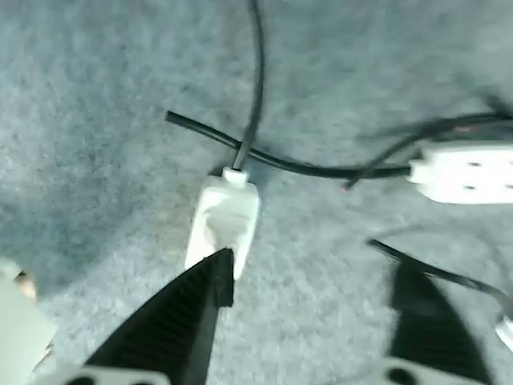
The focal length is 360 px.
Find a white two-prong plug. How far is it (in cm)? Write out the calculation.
Pixel: (228, 204)
Edge pixels: (194, 215), (255, 228)
Apparent size = √((255 - 194)² + (228 - 215)²) = 62 px
Actual size ≈ 3.0 cm
Distance from the camera = focal length · actual size / apparent size = 360 · 3.0 / 62 = 17.4 cm
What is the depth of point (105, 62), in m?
0.157
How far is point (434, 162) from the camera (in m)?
0.179
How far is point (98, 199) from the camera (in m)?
0.182
